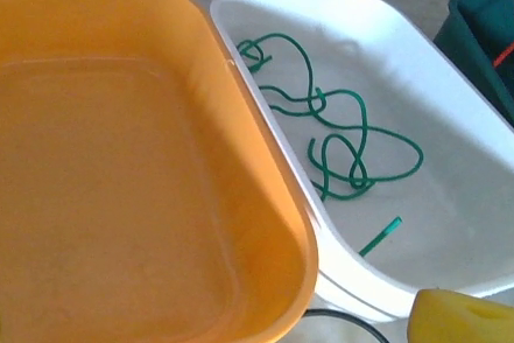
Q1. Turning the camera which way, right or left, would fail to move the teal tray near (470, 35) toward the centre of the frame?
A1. left

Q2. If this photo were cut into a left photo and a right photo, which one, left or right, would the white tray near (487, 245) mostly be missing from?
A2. left

